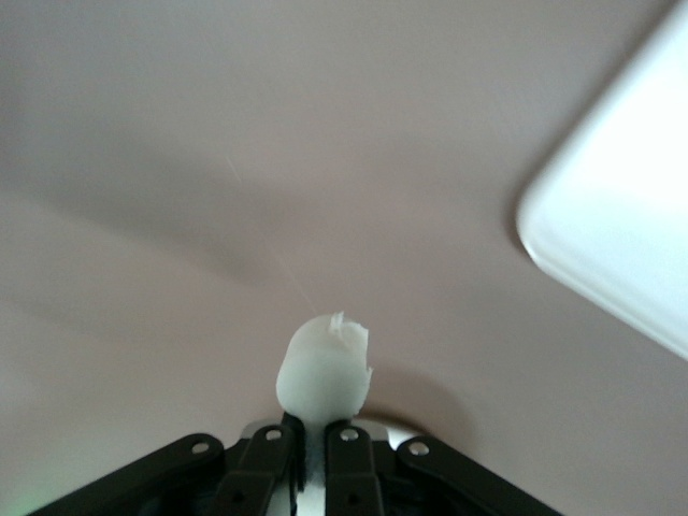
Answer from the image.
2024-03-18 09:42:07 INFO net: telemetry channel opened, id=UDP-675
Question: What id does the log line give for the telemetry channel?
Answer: The telemetry channel's id is UDP-675.

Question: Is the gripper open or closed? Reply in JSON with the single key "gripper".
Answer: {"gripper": "closed"}

Question: Check whether the spot at (325, 370) lies at a greater depth than the spot at pixel (407, 83).
Answer: No

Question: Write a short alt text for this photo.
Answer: Black gripper with a rounded white object, pale surface behind

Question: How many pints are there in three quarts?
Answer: Six pints

Question: How much distance separates the camera from the spot at pixel (433, 353)?
Answer: 31.0 cm

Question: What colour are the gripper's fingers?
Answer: Black

Question: Farther one, the spot at pixel (393, 266) or the spot at pixel (383, 458)?
Answer: The spot at pixel (393, 266)

